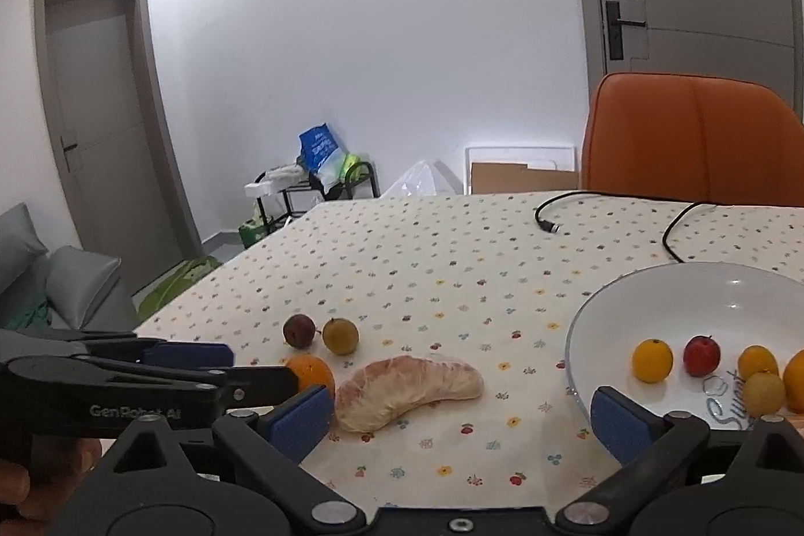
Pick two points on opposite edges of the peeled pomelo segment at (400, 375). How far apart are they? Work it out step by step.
Real size ≈ 3.4 cm
Edges: (394, 356), (412, 410)
Size in pixels = √((412 - 394)² + (410 - 356)²) = 57 px
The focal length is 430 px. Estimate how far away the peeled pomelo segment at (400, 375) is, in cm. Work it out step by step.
Depth = focal length × real size / size in pixels = 430 × 3.4 / 57 = 25.6 cm
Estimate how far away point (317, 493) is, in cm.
6.1
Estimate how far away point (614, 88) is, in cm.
56.1
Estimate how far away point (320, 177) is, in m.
1.822
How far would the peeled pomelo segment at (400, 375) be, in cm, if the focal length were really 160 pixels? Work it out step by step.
Depth = focal length × real size / size in pixels = 160 × 3.4 / 57 = 9.5 cm
